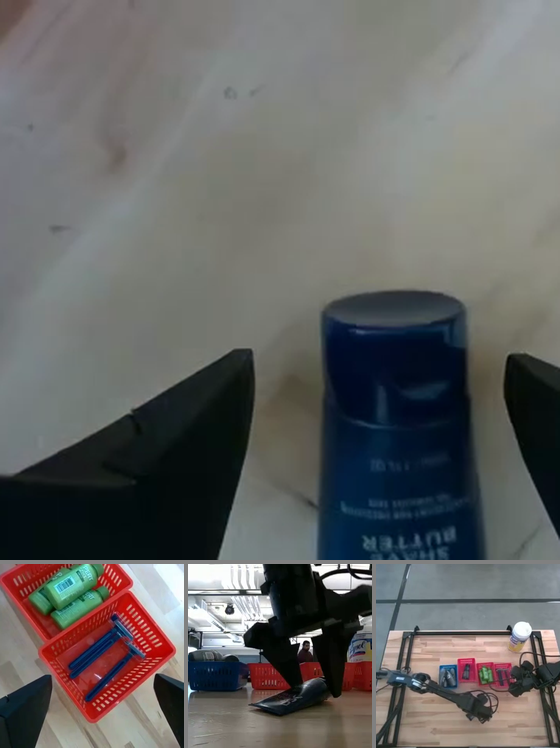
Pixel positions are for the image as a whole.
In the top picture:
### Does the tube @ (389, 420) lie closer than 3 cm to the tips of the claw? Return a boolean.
true

